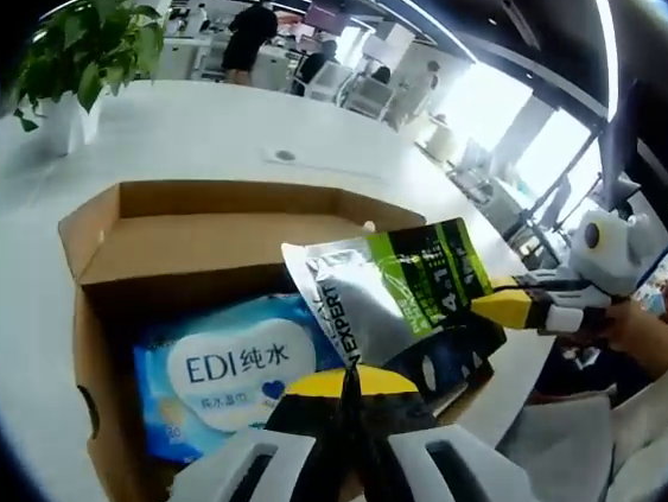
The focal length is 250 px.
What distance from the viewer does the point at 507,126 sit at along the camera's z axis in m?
3.466

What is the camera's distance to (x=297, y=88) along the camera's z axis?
2242 mm

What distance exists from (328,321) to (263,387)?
0.072 meters

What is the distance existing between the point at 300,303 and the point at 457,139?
502.1cm

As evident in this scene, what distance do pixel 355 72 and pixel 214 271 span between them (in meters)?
2.953

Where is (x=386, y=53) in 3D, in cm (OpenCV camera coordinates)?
(70.7, -293.8, 281.9)

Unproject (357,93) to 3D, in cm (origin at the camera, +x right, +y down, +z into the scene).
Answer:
(25.8, -194.9, 264.8)

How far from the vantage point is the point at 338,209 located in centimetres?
36.0

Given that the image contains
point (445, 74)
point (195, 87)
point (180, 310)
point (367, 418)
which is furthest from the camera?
point (445, 74)

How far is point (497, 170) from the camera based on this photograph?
2.874 metres

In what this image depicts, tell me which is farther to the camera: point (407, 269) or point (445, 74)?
point (445, 74)

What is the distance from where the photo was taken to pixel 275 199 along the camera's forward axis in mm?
310

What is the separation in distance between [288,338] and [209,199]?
7.42 inches

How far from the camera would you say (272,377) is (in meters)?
0.152

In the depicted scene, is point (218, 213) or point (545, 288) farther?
point (218, 213)

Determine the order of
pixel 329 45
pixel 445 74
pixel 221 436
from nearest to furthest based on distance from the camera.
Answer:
pixel 221 436, pixel 329 45, pixel 445 74

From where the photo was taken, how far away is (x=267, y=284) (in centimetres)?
17.9

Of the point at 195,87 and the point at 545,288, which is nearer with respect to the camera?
the point at 545,288

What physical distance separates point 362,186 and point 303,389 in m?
0.470

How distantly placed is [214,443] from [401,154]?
2.976 feet

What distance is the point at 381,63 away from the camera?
2898 millimetres

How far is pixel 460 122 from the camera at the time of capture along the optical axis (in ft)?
13.351

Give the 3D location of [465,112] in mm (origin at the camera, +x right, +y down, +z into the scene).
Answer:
(2577, -2821, 3961)
